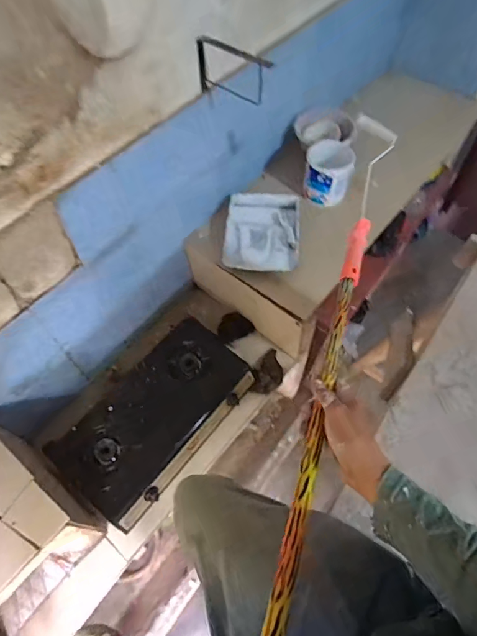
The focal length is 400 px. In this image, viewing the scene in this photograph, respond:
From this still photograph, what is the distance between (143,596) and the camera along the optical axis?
171.0 cm

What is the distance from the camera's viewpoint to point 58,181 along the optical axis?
1.012 m

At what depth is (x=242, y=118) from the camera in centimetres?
142.0

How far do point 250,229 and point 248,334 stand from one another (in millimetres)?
468

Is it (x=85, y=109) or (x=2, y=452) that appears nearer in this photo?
(x=85, y=109)

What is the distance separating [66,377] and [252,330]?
2.505 ft

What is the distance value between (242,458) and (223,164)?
1362mm

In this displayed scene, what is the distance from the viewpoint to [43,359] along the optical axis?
1.348 meters

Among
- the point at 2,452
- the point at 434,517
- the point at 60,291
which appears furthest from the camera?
the point at 60,291

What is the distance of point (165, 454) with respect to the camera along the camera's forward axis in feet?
4.724

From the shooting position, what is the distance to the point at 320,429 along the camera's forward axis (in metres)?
0.493

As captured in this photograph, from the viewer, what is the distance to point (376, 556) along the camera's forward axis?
46.8cm

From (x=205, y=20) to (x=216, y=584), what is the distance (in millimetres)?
1288

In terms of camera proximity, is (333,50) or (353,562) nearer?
(353,562)

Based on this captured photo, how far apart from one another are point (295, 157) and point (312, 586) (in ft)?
5.334

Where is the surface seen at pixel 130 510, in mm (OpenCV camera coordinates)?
(-351, 626, 1315)

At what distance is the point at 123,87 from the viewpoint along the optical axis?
1011mm

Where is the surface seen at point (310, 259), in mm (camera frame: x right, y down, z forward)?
(321, -260, 1790)

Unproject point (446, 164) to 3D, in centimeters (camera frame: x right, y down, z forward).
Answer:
(113.6, -83.7, 220.7)

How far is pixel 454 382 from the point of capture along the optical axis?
0.682 metres

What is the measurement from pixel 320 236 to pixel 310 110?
0.505 meters

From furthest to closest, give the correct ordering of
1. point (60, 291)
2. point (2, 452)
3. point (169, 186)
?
point (169, 186), point (60, 291), point (2, 452)

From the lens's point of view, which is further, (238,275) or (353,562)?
(238,275)
